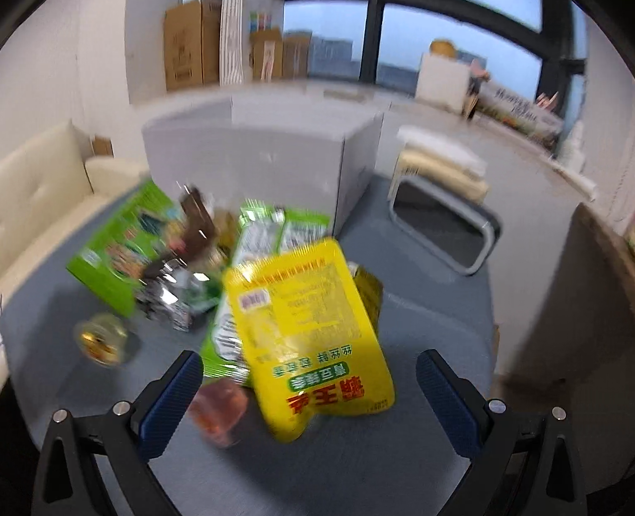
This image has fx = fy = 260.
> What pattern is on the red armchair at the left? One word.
Cream
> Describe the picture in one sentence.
A two-jawed black gripper faces a grey surface holding colourful snack packets, a white box and small items, with a cream seat and curved windows behind.
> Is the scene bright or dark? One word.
Bright
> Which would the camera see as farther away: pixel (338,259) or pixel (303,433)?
pixel (338,259)
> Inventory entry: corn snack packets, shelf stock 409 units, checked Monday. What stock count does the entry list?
409 units
